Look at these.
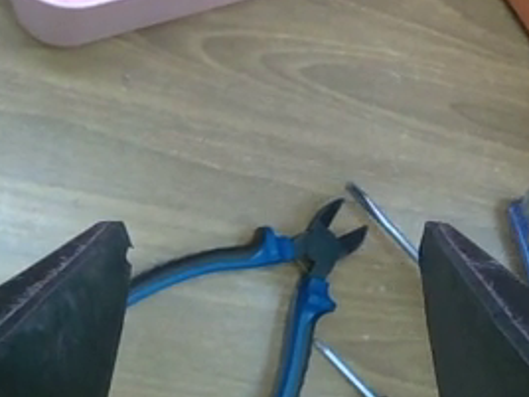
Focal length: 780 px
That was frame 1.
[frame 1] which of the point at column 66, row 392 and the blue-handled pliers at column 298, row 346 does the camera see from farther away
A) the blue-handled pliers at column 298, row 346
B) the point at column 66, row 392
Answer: A)
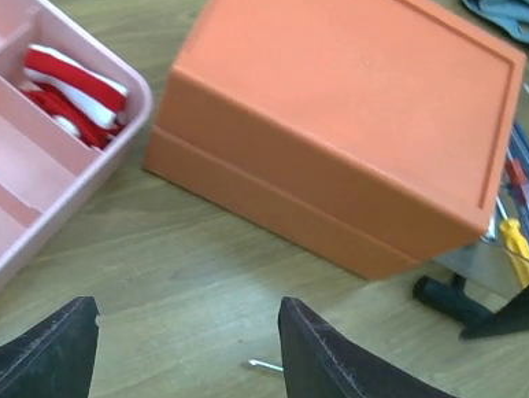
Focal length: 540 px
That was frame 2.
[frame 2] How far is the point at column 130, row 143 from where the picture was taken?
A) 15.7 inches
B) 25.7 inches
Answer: A)
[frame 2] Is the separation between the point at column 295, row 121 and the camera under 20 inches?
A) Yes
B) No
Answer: A)
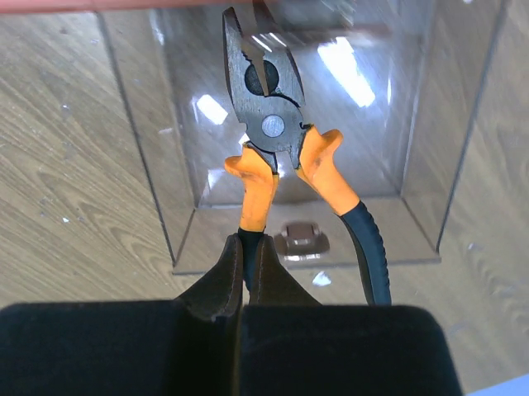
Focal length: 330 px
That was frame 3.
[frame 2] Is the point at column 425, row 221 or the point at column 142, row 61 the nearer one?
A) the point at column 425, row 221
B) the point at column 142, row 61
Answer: A)
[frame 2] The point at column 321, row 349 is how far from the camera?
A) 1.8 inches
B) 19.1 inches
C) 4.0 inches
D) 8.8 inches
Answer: C)
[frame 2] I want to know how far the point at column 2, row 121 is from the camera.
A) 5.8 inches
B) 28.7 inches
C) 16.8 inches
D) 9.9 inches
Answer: C)
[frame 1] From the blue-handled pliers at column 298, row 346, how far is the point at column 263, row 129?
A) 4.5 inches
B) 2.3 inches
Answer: A)
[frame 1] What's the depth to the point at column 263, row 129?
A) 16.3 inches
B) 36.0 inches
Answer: A)
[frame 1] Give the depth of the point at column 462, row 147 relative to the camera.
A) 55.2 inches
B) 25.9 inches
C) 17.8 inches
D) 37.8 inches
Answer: C)
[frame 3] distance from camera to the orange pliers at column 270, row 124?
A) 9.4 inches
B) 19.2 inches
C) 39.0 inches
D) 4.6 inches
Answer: D)
